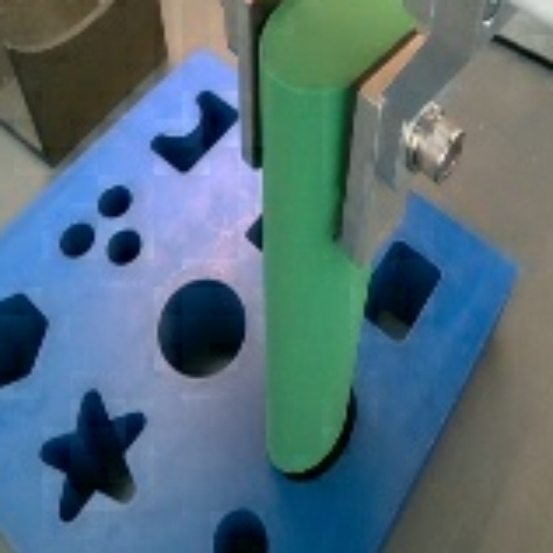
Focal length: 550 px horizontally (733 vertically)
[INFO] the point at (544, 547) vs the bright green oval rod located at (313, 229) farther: the point at (544, 547)
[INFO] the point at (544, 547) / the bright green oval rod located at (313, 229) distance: 0.21 metres
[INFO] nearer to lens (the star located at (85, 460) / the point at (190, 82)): the star located at (85, 460)
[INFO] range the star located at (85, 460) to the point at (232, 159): 0.15 metres
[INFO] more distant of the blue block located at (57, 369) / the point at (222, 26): the point at (222, 26)
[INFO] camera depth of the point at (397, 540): 0.27 metres
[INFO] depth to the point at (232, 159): 0.32 metres
